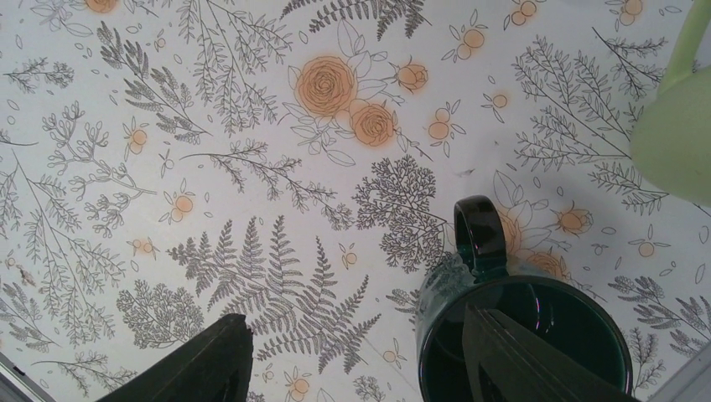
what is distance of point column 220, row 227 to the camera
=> 25.4 centimetres
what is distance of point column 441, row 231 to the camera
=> 23.8 centimetres
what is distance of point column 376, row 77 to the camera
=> 23.5 centimetres
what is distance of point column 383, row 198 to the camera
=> 24.1 centimetres
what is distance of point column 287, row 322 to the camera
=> 25.4 centimetres
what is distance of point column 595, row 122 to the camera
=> 22.3 centimetres
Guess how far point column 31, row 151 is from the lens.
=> 26.5 centimetres
